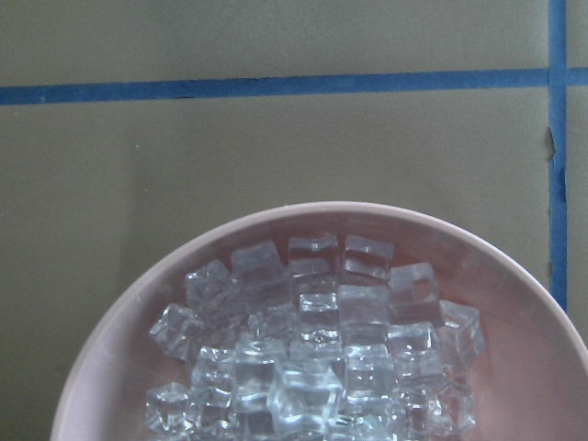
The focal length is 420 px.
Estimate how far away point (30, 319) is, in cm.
24.3
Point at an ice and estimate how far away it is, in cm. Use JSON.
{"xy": [310, 409], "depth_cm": 19.0}
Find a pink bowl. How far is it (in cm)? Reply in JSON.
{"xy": [529, 377], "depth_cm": 18.4}
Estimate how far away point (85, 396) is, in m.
0.156
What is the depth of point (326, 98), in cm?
24.0
